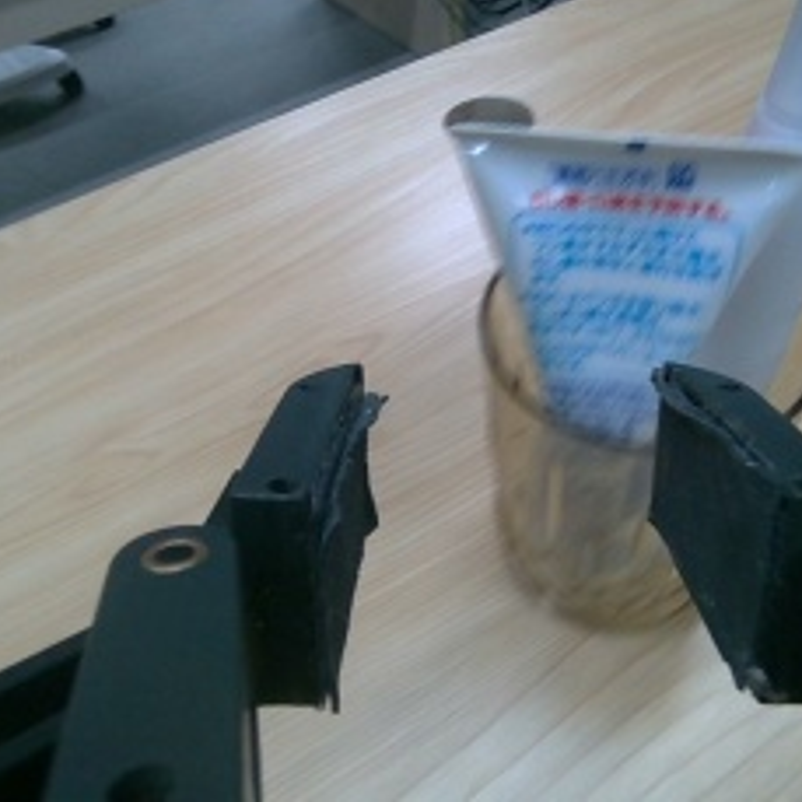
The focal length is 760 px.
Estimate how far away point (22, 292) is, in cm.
35.0
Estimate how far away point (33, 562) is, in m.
0.26
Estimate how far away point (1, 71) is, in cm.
147.5
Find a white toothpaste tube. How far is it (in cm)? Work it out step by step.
Location: (632, 218)
Edges: (587, 432), (630, 137)
Apparent span = √((630 − 587)² + (432 − 137)²) = 298 px
True span ≈ 6.5 cm
Distance from the camera = focal length × true span / apparent span = 760 × 6.5 / 298 = 16.6 cm
